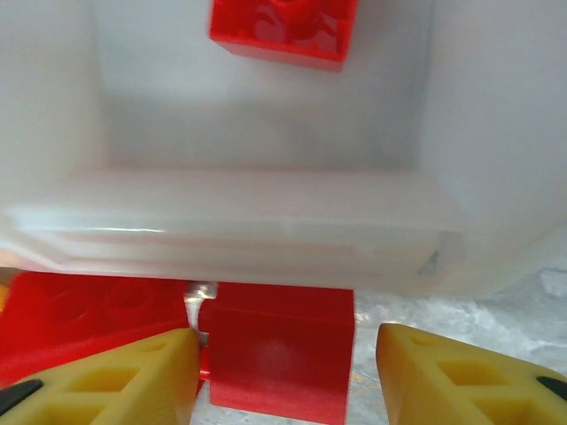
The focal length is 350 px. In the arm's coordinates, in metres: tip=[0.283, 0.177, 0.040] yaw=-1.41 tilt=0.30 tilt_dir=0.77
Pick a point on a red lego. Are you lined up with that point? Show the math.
Red lego: at (280, 340)
Where the gripper would land: (288, 343)
Offset right in the image ~ -0.001 m
Offset up in the image ~ 0.003 m
Image right, in the arm's axes = (cos(yaw), sin(yaw)) = (cos(-1.41), sin(-1.41)) = (0.160, -0.987)
Image up, in the arm's axes = (-sin(yaw), cos(yaw)) = (0.987, 0.160)
Move = offset right * image right + offset up * image up = -0.001 * (0.160, -0.987) + 0.003 * (0.987, 0.160) = (0.003, 0.001) m
New position = tip + move = (0.283, 0.177) + (0.003, 0.001) = (0.286, 0.178) m
Length of the move = sqrt(0.003**2 + 0.001**2) = 0.003 m
Lined up (within 0.02 m)? 0.003 < 0.02, so yes
